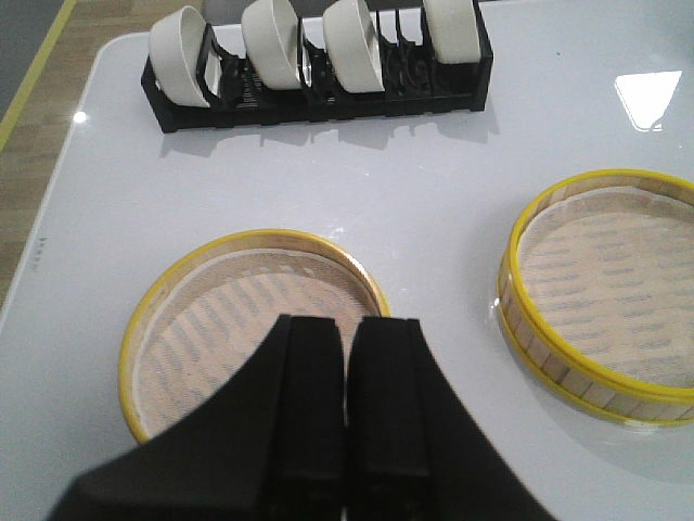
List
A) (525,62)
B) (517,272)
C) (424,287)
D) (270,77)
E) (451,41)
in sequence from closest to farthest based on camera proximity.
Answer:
(517,272) < (424,287) < (451,41) < (270,77) < (525,62)

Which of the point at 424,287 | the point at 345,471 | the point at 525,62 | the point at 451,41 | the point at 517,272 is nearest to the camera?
the point at 345,471

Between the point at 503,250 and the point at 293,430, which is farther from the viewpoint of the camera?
the point at 503,250

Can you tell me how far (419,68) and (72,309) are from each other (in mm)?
476

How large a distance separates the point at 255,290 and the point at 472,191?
256 mm

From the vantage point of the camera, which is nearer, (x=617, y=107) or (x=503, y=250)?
(x=503, y=250)

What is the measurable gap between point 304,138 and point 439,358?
31.4 centimetres

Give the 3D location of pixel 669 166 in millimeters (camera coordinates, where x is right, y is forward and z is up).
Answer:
(346, 577, 75)

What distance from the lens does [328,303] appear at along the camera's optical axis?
479 mm

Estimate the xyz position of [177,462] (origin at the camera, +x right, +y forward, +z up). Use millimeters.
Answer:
(-22, 68, -29)

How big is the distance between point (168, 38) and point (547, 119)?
443 millimetres

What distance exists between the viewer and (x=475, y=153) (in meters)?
0.61

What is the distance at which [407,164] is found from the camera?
60.7cm

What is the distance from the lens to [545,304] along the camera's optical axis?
454 mm

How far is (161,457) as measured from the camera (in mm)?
69

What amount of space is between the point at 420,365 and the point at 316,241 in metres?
0.39

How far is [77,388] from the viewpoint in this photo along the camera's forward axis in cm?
47.9

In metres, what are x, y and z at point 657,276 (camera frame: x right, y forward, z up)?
(0.268, 0.465, -0.034)

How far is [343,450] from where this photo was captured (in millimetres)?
76

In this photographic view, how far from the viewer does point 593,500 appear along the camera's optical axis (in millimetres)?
398

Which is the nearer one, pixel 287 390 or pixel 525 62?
pixel 287 390

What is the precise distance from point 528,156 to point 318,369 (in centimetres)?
55.9

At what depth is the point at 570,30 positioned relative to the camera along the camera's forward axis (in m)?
0.72
